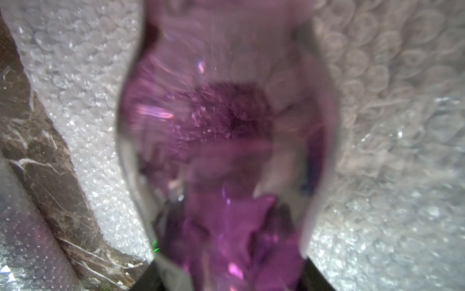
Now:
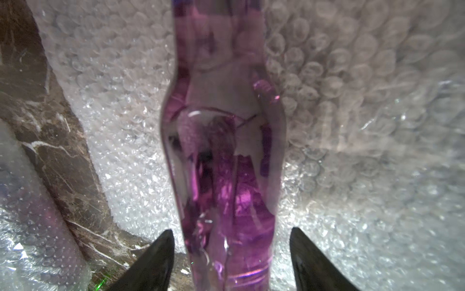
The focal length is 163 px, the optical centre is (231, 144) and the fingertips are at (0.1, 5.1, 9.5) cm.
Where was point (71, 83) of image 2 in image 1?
[53, 100]
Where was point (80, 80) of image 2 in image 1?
[63, 98]
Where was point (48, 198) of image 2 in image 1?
[37, 216]
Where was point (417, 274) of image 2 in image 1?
out of view
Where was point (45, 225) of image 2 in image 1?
[33, 245]
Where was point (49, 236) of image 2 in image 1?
[38, 256]
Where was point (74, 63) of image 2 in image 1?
[56, 80]
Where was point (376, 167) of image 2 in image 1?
[372, 186]
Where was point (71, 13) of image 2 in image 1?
[50, 29]
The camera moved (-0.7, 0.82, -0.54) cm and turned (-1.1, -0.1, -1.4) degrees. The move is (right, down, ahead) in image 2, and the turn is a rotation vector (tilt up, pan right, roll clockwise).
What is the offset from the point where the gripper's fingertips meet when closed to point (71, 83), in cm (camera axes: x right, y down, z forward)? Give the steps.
Same point in image 1: (53, 100)
Lens distortion: small
Without the rotation = (53, 100) rotated by (1.1, 0.1, 1.4) degrees = (54, 92)
Disparity in x = 54 − 71 = -17 px
Pixels from centre = 54 − 231 = -177 px
Depth = (focal length × move right − pixels from centre × move ahead) ÷ disparity = (163 × (-0.7) − (-177) × (-0.54)) ÷ (-17) = (-114.1 − 95.58) ÷ (-17) = -209.68 ÷ (-17) = 12.3 cm
Right of the camera ≈ -12.1 cm
Down from the camera ≈ -4.4 cm
From the fingertips = (right, down, depth) − fingertips = (-12.1, -4.4, 12.3) − (0.1, 5.1, 9.5) = (-12.2, -9.5, 2.8) cm
Would closing now pinch that exact spot? no
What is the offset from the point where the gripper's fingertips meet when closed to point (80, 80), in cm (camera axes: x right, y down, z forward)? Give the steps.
Same point in image 1: (63, 98)
Lens distortion: small
Without the rotation = (63, 98) rotated by (1.1, 0.1, 1.4) degrees = (64, 91)
Disparity in x = 64 − 80 = -16 px
Pixels from centre = 64 − 231 = -167 px
Depth = (focal length × move right − pixels from centre × move ahead) ÷ disparity = (163 × (-0.7) − (-167) × (-0.54)) ÷ (-16) = (-114.1 − 90.18) ÷ (-16) = -204.28 ÷ (-16) = 12.8 cm
Right of the camera ≈ -11.9 cm
Down from the camera ≈ -4.7 cm
From the fingertips = (right, down, depth) − fingertips = (-11.9, -4.7, 12.8) − (0.1, 5.1, 9.5) = (-12.0, -9.8, 3.3) cm
Would closing now pinch that exact spot? no
